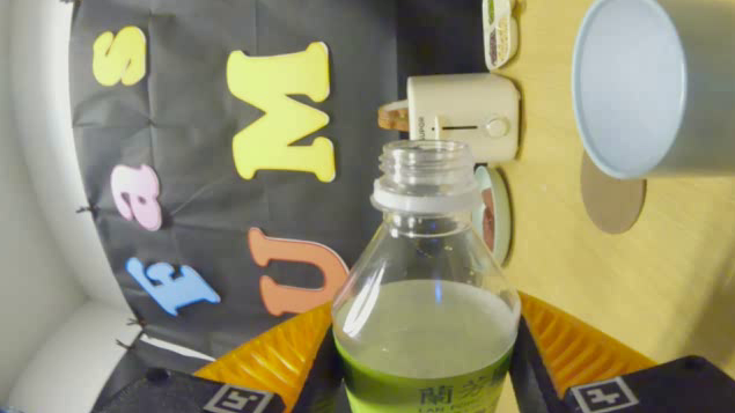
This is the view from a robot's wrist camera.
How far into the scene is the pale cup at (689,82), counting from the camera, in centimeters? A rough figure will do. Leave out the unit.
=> 6
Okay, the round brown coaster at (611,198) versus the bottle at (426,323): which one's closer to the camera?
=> bottle
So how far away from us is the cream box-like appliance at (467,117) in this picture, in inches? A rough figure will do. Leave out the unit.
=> 18
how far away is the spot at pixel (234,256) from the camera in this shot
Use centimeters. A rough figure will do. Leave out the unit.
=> 103
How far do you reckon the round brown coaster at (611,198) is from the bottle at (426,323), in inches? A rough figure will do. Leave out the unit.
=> 9
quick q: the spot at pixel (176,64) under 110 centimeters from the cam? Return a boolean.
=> true
